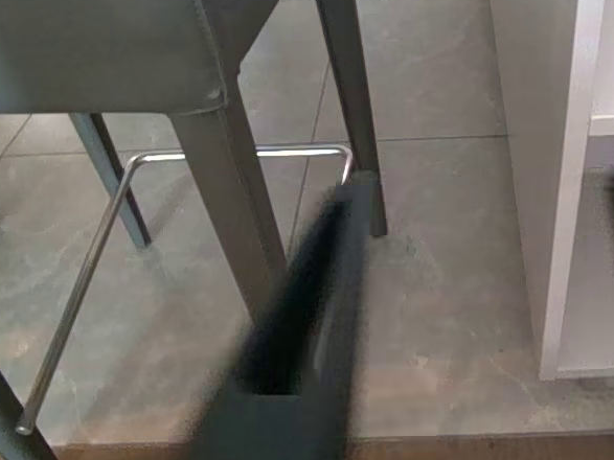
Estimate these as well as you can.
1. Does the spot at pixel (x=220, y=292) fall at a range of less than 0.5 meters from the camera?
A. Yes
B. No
B. No
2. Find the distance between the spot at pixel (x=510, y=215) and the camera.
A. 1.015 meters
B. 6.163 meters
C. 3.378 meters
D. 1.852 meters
A. 1.015 meters
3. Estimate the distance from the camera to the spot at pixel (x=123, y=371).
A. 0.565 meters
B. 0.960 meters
B. 0.960 meters
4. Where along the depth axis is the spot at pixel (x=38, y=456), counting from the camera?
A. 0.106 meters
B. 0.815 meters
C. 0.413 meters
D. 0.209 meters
B. 0.815 meters
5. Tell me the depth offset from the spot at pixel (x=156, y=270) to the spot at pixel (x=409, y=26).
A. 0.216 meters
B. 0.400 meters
B. 0.400 meters
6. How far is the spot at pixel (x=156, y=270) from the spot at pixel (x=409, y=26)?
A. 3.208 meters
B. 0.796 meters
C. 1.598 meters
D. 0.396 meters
B. 0.796 meters
